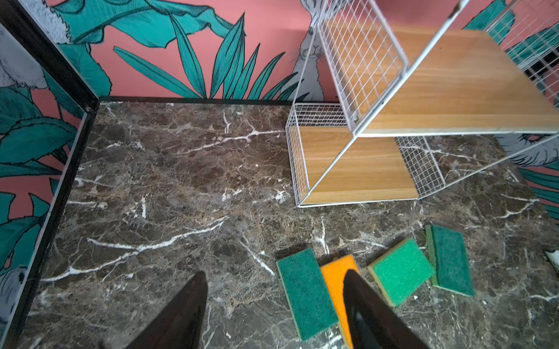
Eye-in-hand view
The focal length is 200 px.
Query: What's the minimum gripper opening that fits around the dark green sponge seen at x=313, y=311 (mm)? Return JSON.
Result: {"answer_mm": 71}
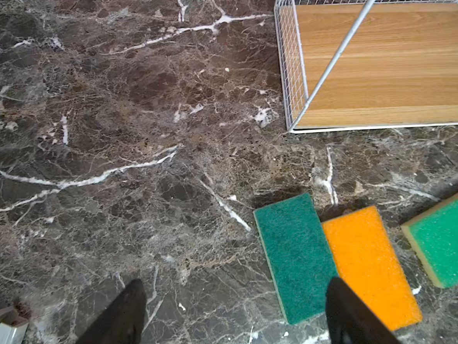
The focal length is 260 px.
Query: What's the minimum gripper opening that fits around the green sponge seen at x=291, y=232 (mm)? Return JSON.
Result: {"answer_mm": 71}
